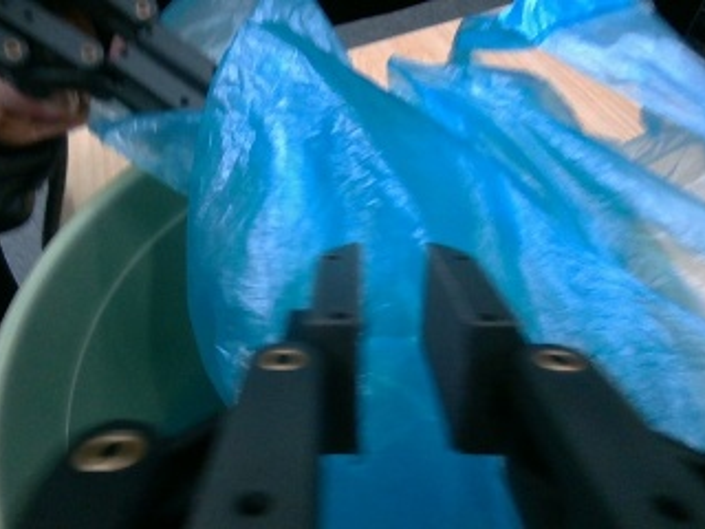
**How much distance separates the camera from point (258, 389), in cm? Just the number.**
6.2

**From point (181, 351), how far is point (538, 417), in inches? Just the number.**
8.0

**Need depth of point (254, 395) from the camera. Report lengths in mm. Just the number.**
61

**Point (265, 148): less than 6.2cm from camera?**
no

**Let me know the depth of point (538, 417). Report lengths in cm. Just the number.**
6.2

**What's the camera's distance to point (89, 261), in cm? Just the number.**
17.9

